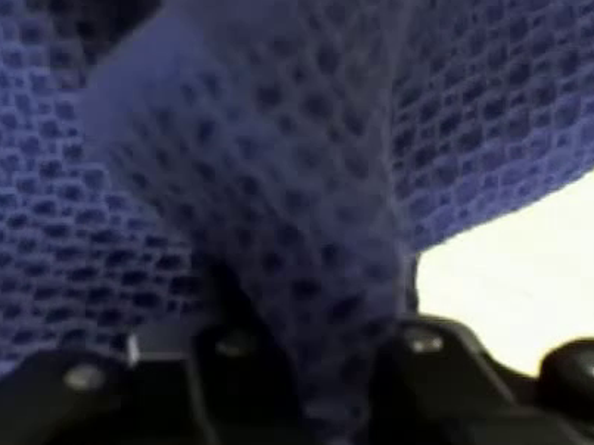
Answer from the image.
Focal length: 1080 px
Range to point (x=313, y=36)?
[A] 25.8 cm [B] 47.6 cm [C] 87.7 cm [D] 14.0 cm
[D] 14.0 cm
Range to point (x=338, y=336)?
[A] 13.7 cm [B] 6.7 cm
[A] 13.7 cm
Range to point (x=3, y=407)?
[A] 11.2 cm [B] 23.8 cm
[A] 11.2 cm
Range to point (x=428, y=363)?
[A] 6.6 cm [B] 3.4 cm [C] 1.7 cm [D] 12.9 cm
[D] 12.9 cm
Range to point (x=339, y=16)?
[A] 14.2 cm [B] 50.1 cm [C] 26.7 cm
[A] 14.2 cm
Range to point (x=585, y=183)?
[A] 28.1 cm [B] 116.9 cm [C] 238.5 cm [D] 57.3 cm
[A] 28.1 cm
